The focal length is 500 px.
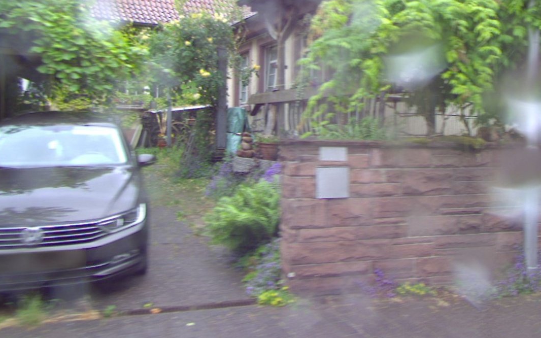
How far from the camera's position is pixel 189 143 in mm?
12963

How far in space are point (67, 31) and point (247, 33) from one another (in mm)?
6858

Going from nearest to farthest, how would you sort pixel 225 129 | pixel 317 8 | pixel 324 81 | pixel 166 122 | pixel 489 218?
pixel 317 8 → pixel 489 218 → pixel 324 81 → pixel 225 129 → pixel 166 122

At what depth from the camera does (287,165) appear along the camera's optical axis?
4198 mm

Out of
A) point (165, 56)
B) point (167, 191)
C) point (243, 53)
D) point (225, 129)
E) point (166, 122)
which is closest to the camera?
point (167, 191)

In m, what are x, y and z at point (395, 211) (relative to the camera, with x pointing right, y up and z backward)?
(1.13, -0.37, -4.45)

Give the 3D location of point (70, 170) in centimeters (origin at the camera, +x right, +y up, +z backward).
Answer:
(-272, 0, -711)

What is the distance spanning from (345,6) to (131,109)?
13905mm

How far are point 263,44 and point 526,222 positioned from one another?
379 inches

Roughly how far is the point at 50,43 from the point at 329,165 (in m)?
4.65

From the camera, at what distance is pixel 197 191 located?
9221mm

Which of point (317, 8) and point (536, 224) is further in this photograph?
point (536, 224)

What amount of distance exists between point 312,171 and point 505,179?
1960mm

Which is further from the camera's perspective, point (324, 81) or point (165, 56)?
point (165, 56)

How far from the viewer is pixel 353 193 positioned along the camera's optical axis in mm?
4341

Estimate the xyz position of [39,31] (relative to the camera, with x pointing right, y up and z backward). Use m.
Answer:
(-3.03, 1.75, -6.75)

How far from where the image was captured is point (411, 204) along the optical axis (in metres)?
4.46

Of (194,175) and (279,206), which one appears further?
(194,175)

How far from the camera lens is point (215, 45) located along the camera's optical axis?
11509 millimetres

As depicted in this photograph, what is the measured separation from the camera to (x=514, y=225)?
15.7 feet

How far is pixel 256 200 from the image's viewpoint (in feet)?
17.6

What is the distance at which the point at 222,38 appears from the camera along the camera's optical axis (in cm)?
1121

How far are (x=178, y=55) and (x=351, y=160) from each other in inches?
298
